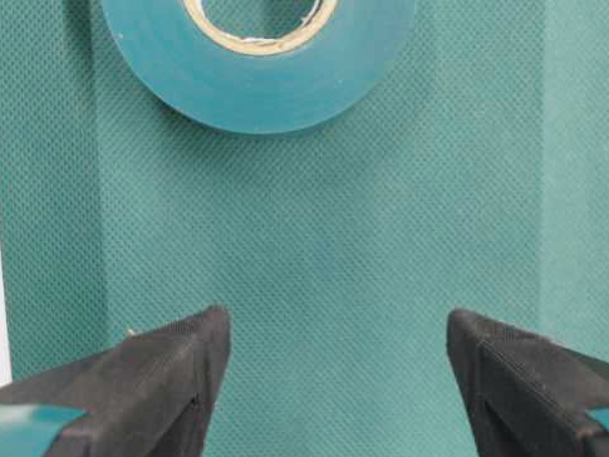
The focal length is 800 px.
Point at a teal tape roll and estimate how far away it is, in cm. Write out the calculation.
Pixel: (246, 87)
Edge pixels: (131, 67), (388, 67)
Apparent size = 388 - 131 = 257 px
Physical size ~ 5.7 cm
Distance = focal length * physical size / apparent size = 800 * 5.7 / 257 = 17.7 cm
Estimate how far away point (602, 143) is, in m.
0.199
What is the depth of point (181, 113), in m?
0.194
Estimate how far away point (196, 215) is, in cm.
19.7
